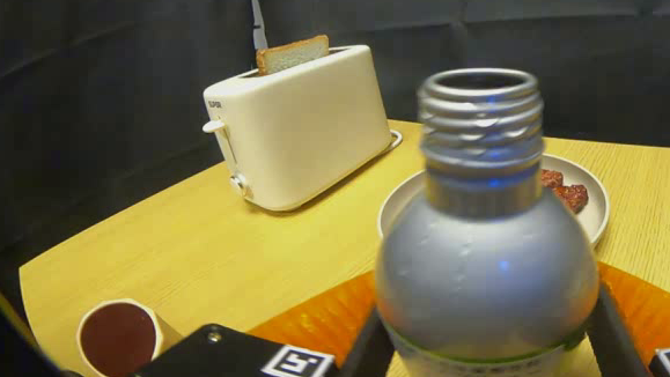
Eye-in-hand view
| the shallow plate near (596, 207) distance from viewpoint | 26.6 centimetres |
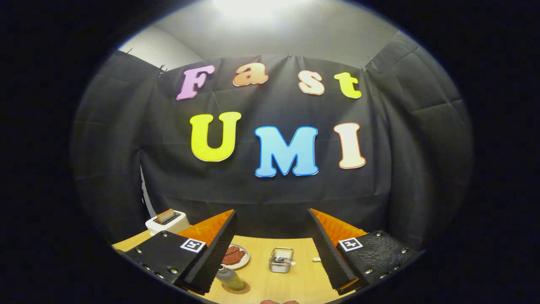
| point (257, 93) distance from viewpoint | 73.3 centimetres |
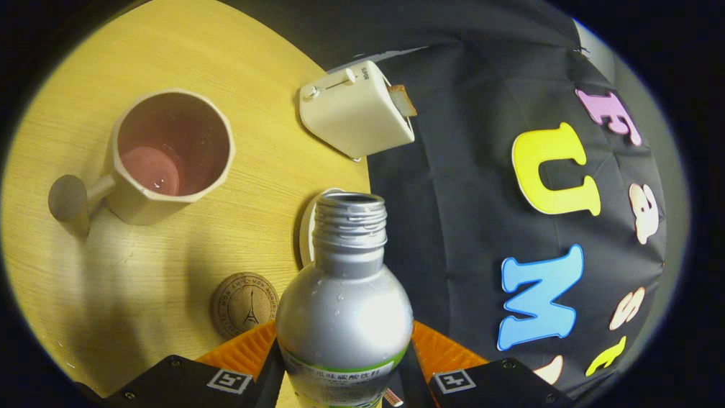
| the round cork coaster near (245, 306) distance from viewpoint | 21.5 centimetres |
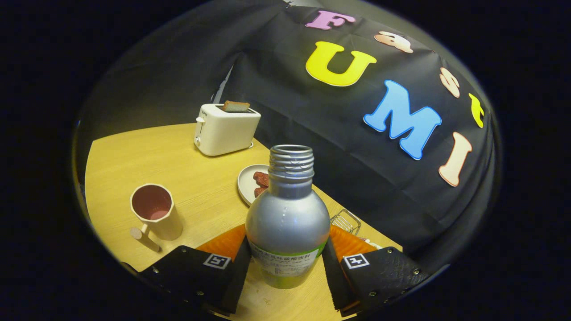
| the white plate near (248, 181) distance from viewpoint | 43.2 centimetres |
